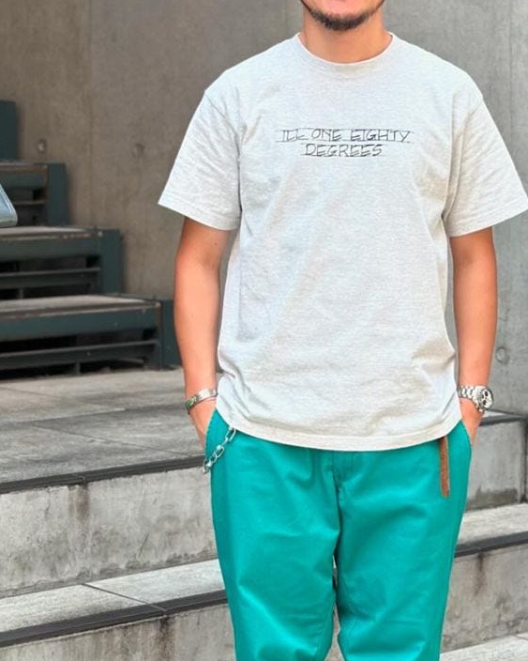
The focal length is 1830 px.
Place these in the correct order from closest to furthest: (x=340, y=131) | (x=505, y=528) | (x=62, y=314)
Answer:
(x=340, y=131) → (x=505, y=528) → (x=62, y=314)

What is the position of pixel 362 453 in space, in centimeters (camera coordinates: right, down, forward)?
(18, 22, 329)

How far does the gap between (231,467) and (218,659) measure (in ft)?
3.04

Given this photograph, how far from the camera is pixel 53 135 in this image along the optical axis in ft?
21.9

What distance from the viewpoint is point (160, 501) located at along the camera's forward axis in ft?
14.6

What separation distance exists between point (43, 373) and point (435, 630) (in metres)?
2.90

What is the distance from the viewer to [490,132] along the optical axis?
3.40 metres

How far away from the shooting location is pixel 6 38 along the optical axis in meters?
6.83

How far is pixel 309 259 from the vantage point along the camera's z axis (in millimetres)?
3262

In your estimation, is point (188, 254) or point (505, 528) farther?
point (505, 528)

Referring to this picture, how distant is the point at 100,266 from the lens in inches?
254

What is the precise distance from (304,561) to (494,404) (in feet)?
6.49

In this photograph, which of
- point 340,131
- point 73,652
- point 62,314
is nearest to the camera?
point 340,131

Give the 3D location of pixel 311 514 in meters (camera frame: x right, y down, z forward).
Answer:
(0.09, 0.34, 3.32)

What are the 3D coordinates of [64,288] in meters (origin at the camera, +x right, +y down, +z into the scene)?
(-0.69, -0.14, 6.41)

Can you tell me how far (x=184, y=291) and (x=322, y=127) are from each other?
415 mm

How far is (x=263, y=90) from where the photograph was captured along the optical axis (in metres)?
3.33

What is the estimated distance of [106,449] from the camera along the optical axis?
4.70m

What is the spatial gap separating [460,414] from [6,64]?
3.83m

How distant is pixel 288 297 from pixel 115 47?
10.7 feet

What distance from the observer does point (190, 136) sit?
11.1 feet

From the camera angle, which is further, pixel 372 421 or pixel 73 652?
pixel 73 652
